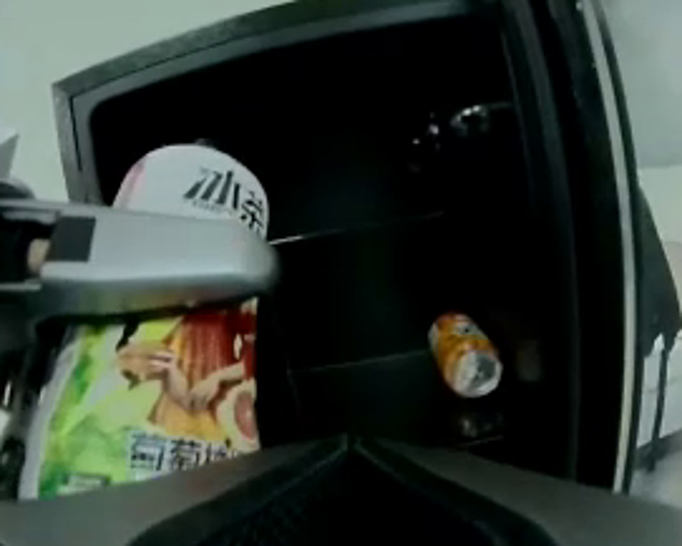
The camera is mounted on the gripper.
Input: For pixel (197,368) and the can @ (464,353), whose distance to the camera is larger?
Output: The can @ (464,353) lies farther out.
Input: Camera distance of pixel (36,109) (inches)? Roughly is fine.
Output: It's about 38 inches away.
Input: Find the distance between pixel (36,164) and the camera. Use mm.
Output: Maybe 1010 millimetres.
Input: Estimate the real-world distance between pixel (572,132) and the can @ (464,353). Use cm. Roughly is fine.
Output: Estimated: 25 centimetres.
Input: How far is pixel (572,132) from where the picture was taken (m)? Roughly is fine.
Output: The camera is 0.19 metres from pixel (572,132).
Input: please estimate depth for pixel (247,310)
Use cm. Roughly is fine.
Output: Estimated at 15 centimetres.
